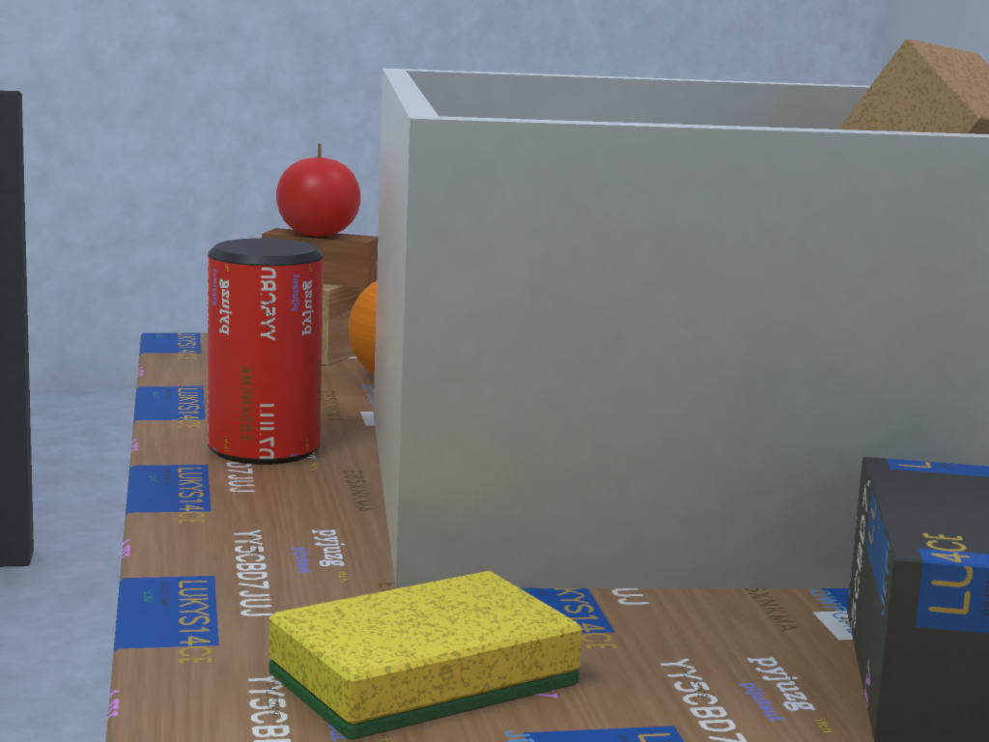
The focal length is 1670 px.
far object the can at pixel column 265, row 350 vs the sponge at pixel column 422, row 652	can
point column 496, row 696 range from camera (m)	0.670
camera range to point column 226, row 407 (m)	0.957
